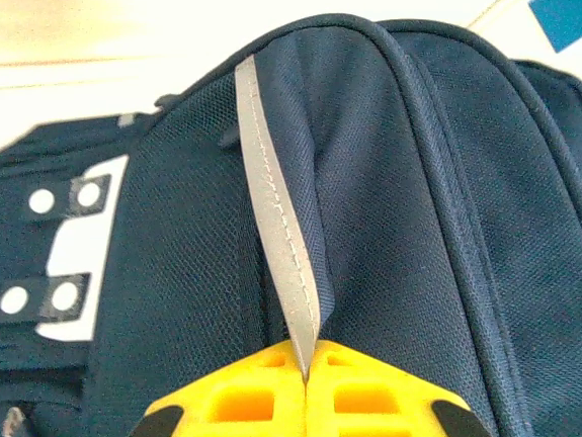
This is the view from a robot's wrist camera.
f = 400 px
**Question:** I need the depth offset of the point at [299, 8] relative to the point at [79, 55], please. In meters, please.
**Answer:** 0.076

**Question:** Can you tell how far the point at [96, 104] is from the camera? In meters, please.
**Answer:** 0.392

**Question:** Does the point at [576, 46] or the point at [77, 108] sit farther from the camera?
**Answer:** point at [576, 46]

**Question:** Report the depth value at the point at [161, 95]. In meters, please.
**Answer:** 0.422

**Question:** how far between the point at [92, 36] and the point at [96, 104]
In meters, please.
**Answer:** 0.066

